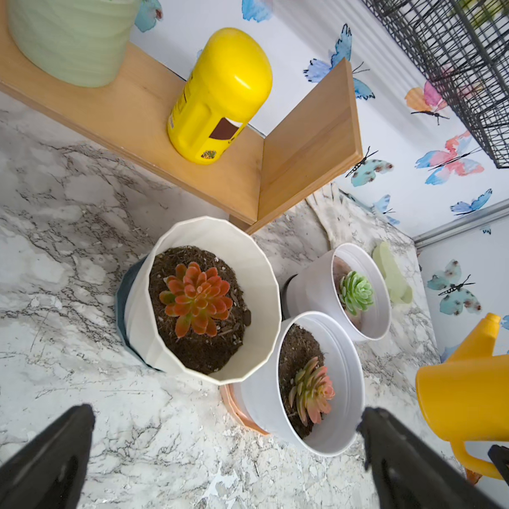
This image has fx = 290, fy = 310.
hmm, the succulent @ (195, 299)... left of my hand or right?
Easy: left.
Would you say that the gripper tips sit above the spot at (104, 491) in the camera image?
Yes.
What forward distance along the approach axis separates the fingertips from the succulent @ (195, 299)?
Around 14.6 centimetres to go.
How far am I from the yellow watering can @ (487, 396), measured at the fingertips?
That's about 38.4 centimetres.
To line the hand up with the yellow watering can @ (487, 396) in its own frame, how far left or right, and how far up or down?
Shift 29.5 centimetres right and 18.7 centimetres down.
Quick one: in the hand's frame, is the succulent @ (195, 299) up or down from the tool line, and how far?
Go 5.5 centimetres down.
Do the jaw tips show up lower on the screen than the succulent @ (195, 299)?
Yes.
